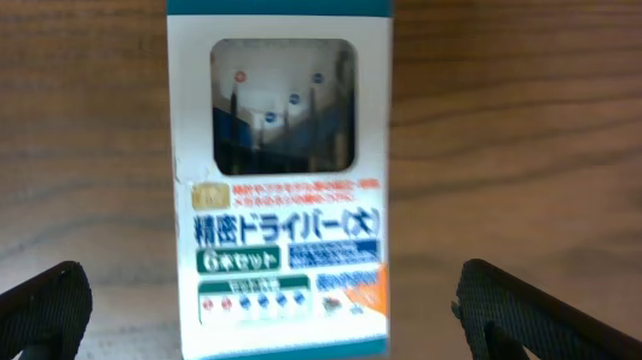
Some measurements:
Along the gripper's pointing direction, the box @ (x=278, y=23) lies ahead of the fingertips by 5.9 cm.
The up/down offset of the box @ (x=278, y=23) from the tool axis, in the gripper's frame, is 5.6 cm up.
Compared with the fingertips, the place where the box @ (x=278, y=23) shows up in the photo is higher.
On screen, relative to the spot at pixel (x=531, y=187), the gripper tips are lower.
